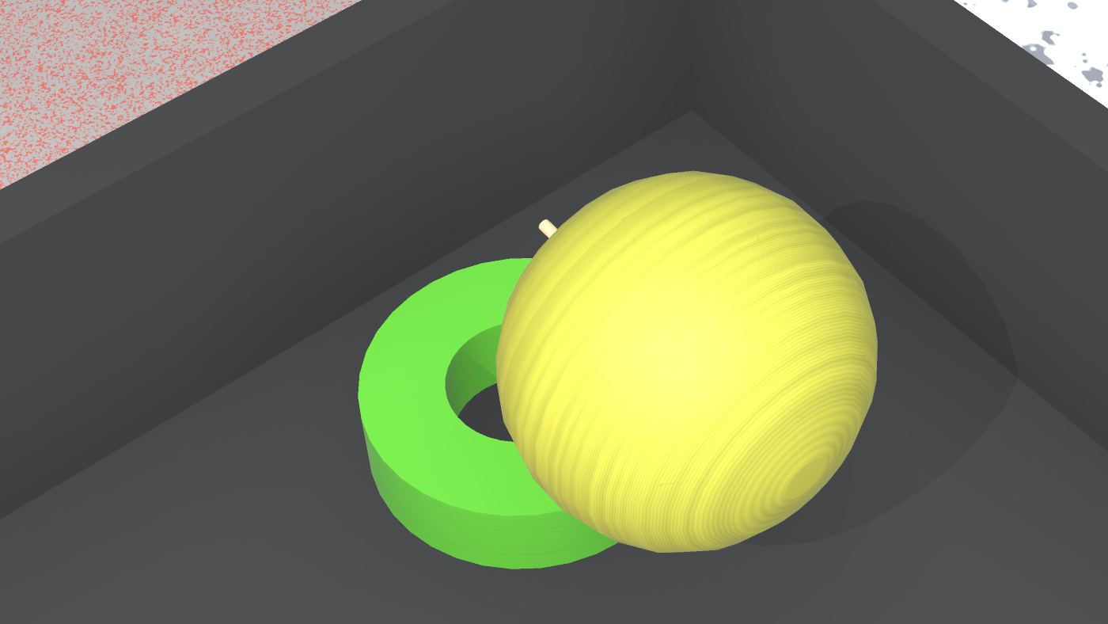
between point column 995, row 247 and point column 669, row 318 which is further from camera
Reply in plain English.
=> Checking point column 995, row 247 against point column 669, row 318, the farther from the camera turns out to be point column 995, row 247.
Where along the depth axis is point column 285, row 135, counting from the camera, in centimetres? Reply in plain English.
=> Point column 285, row 135 appears at a camera distance of 41.4 cm.
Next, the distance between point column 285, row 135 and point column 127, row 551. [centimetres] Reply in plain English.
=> Point column 285, row 135 and point column 127, row 551 are 9.3 cm apart.
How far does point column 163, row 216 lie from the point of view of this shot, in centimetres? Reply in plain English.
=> Relative to the camera, point column 163, row 216 sits at a depth of 40.6 cm.
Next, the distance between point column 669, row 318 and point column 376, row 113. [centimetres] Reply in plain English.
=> The 3D distance between point column 669, row 318 and point column 376, row 113 comes to 10.8 cm.
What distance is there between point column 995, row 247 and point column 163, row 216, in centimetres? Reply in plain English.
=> Measured point to point, point column 995, row 247 and point column 163, row 216 are 17.1 cm apart.
